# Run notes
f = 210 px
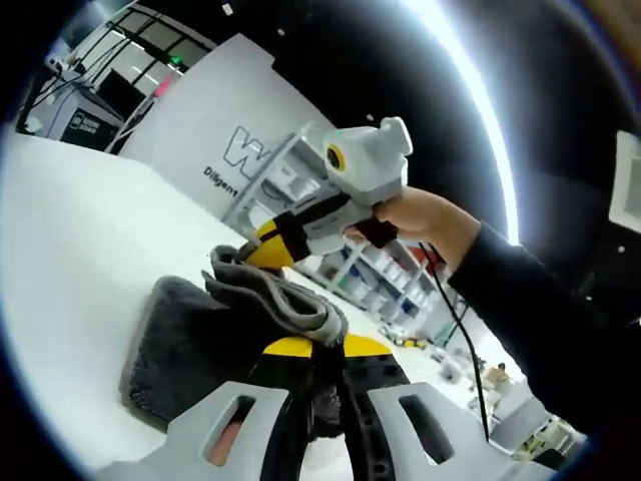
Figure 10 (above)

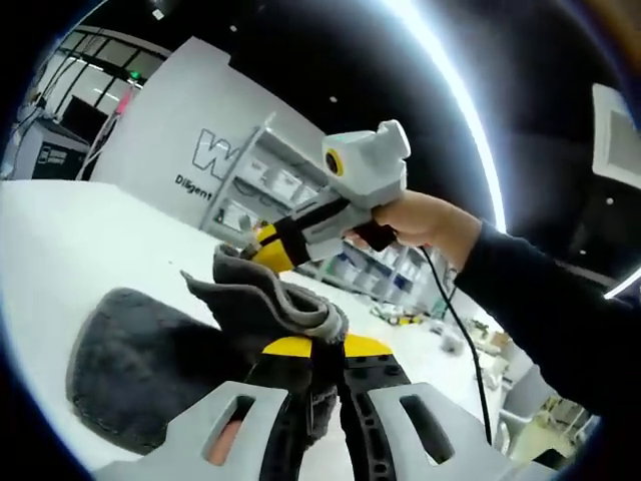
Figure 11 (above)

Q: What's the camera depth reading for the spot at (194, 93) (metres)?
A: 1.85 metres
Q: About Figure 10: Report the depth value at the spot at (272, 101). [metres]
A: 2.40 metres
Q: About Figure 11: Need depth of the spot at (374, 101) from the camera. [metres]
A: 2.23 metres
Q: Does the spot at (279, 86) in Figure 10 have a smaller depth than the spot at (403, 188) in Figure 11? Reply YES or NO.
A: NO
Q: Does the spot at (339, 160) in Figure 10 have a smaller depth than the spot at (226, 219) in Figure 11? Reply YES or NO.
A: YES
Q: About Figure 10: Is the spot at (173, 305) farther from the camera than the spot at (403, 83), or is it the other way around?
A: the spot at (403, 83)
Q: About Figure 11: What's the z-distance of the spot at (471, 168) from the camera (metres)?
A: 2.55 metres
